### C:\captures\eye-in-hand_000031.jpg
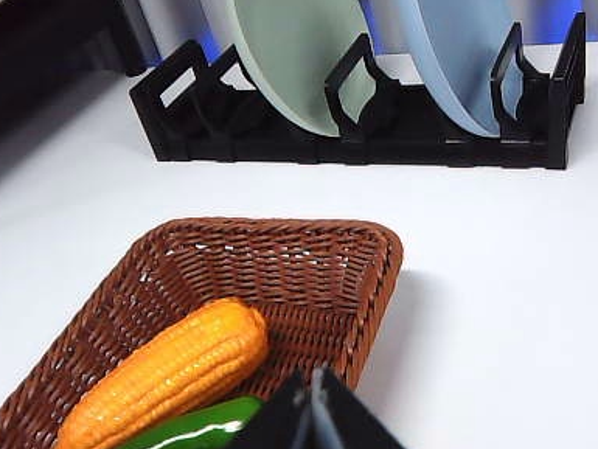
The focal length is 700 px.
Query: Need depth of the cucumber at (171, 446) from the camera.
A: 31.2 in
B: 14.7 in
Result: B
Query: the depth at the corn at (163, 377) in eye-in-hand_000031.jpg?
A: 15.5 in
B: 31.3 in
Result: A
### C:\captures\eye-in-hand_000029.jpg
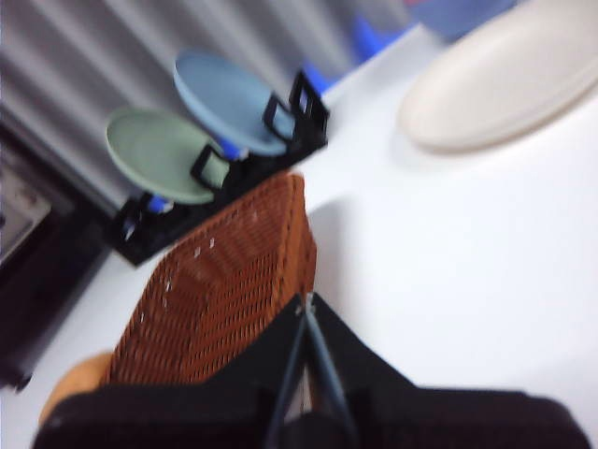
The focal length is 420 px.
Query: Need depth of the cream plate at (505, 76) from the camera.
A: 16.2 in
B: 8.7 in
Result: A
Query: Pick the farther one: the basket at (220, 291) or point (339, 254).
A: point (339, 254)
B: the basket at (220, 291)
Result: B
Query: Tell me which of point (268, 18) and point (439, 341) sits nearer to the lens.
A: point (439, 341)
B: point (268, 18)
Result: A
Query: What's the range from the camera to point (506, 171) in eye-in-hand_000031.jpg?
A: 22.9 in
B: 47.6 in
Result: A
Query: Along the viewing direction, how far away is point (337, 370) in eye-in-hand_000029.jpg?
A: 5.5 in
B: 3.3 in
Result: B
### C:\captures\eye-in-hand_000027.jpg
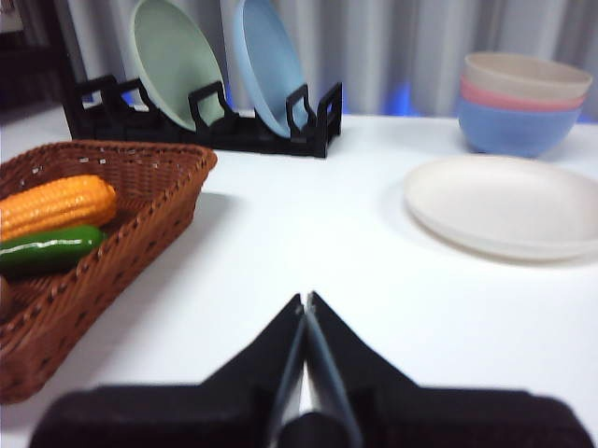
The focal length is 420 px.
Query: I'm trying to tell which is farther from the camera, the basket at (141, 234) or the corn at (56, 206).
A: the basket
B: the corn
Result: B
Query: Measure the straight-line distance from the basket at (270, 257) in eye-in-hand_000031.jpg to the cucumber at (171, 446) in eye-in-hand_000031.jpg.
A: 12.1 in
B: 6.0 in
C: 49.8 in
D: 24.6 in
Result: B
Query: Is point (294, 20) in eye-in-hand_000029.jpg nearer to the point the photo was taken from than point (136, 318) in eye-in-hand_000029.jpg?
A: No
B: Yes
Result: A
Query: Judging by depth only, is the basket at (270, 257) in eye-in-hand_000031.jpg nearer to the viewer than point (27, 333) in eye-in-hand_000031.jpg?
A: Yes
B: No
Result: A
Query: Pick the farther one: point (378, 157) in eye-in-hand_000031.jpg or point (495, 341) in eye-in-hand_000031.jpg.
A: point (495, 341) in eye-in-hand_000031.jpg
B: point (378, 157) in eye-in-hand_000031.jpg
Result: B
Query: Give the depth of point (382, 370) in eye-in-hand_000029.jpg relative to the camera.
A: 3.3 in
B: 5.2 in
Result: A
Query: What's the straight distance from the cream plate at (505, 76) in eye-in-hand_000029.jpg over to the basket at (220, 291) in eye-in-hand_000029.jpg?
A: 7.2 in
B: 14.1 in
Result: B
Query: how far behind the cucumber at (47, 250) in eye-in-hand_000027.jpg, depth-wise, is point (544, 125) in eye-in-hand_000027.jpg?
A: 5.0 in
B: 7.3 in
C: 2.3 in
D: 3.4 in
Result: B
